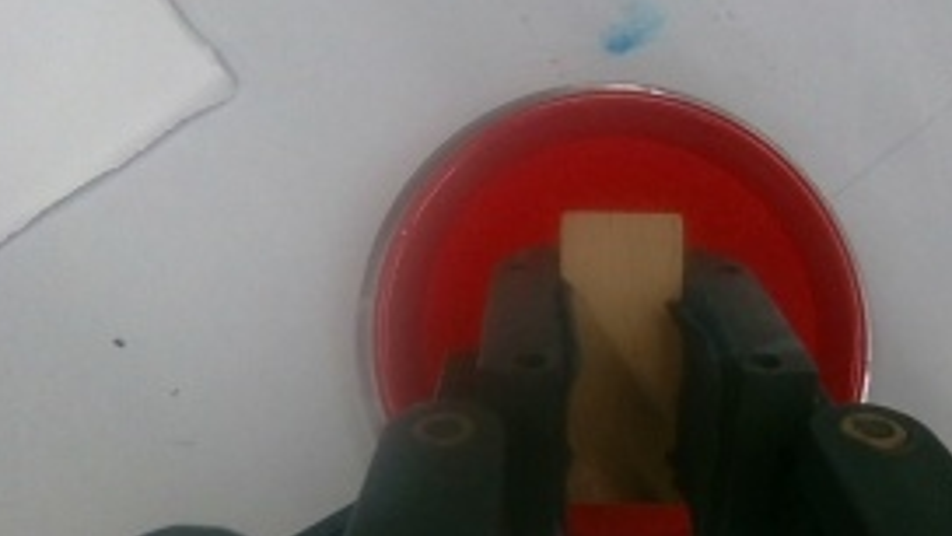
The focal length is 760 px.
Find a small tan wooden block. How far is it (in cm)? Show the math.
Pixel: (621, 246)
Edges: (623, 215), (623, 499)
Size in the image = 499 − 215 = 284 px
Physical size ≈ 3.4 cm
Distance from the camera = focal length × physical size / size in the image = 760 × 3.4 / 284 = 9.1 cm
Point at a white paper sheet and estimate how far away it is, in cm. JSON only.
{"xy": [8, 57], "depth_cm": 12.5}
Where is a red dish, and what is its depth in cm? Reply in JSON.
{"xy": [607, 148], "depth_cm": 12.1}
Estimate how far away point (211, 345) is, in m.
0.121
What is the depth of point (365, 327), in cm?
11.3
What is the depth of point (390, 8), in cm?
13.3
